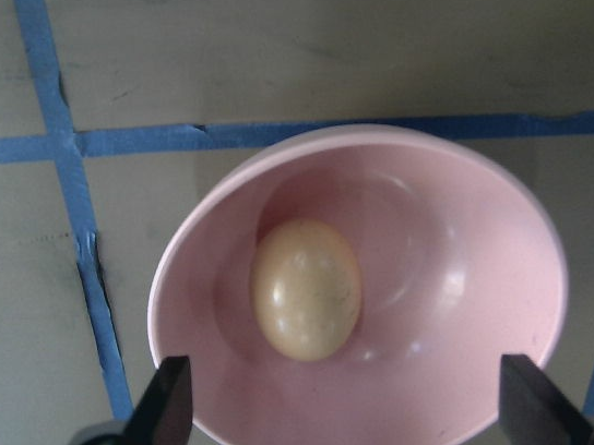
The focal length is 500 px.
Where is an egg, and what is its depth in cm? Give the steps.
Position in the image: (306, 274)
Endpoints: (305, 218), (305, 360)
Size in the image = 360 - 218 = 142 px
True size ≈ 5.4 cm
Distance from the camera = focal length * true size / size in the image = 500 * 5.4 / 142 = 19.0 cm
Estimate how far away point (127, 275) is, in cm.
21.1
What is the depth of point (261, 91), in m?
0.182
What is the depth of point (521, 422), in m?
0.131
